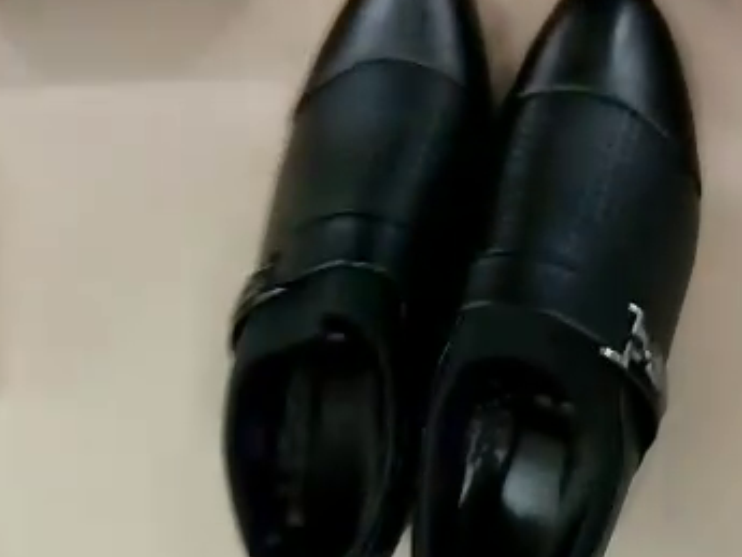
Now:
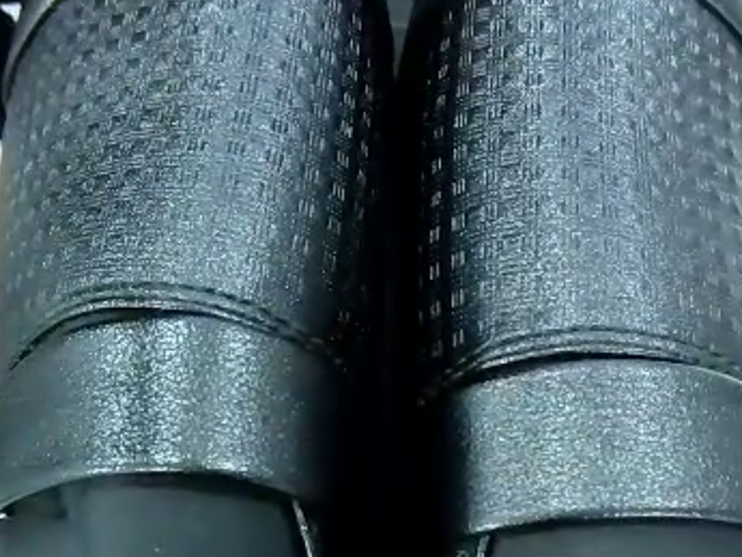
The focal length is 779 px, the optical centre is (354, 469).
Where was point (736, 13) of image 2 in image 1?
moved
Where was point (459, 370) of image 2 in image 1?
moved
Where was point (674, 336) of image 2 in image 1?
moved
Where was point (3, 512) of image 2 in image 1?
on the gripper
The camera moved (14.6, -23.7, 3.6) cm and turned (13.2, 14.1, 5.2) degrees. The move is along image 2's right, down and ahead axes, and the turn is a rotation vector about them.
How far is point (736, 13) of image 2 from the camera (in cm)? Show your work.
Match in image 1: it moved, so can't triangulate
Depth ≈ 11.2 cm
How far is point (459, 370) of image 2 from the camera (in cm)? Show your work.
Match in image 1: it moved, so can't triangulate
Depth ≈ 11.0 cm
